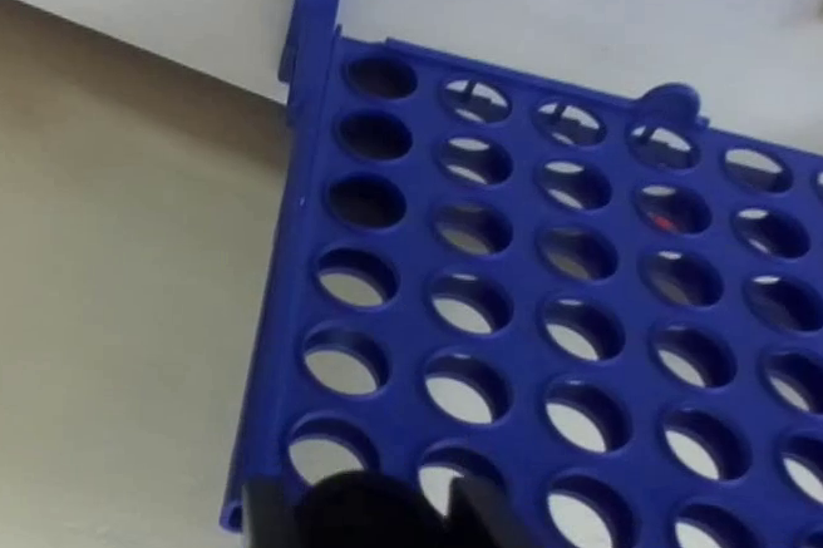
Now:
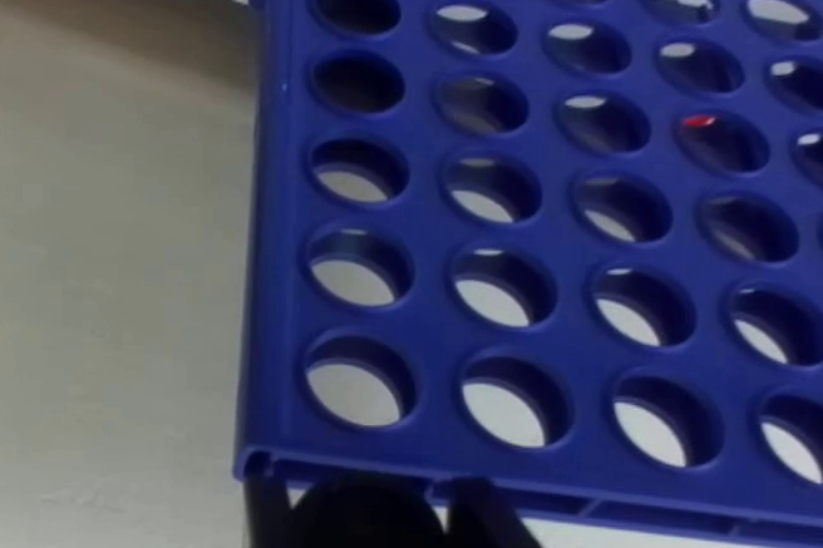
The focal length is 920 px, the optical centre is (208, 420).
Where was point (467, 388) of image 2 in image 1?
[423, 471]
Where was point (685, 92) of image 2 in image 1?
[657, 230]
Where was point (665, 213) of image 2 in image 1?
[620, 336]
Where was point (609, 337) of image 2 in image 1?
[553, 439]
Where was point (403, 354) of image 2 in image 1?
[373, 437]
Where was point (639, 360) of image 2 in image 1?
[577, 461]
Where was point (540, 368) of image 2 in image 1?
[490, 459]
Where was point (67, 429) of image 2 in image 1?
[93, 468]
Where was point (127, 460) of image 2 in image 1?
[143, 501]
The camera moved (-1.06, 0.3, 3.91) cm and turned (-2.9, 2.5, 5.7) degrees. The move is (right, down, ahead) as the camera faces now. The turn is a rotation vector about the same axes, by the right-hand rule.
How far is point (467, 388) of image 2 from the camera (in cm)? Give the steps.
In image 1: (423, 471)
Lens distortion: small
With the camera's turn undone = (423, 471) rotated by (2.9, -2.5, -5.7) degrees = (383, 405)
Disparity in x = 383 - 467 = -84 px
Pixels from centre = 383 - 208 = 175 px
Depth = (focal length * move right - pixels from centre * move ahead) / disparity = (920 * (-1.06) - 175 * 3.91) / (-84) = (-975.2 - 684.25) / (-84) = -1659.45 / (-84) = 19.8 cm
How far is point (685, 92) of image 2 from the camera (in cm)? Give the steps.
In image 1: (657, 230)
Lens distortion: small
With the camera's turn undone = (657, 230) rotated by (2.9, -2.5, -5.7) degrees = (591, 144)
Disparity in x = 591 - 685 = -94 px
Pixels from centre = 591 - 208 = 383 px
Depth = (focal length * move right - pixels from centre * move ahead) / disparity = (920 * (-1.06) - 383 * 3.91) / (-94) = (-975.2 - 1497.53) / (-94) = -2472.73 / (-94) = 26.3 cm
